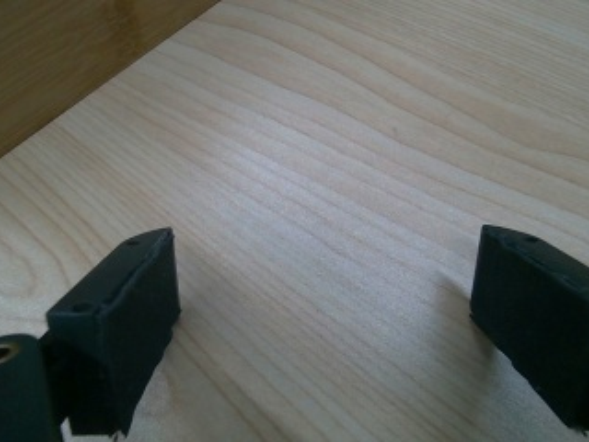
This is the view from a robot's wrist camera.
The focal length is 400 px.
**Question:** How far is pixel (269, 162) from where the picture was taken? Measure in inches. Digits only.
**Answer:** 4.9

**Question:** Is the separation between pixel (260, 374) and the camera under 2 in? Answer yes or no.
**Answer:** no

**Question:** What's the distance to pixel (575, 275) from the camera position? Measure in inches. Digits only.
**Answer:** 2.6

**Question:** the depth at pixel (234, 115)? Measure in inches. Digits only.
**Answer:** 5.3

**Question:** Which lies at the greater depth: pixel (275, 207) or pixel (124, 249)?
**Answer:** pixel (275, 207)

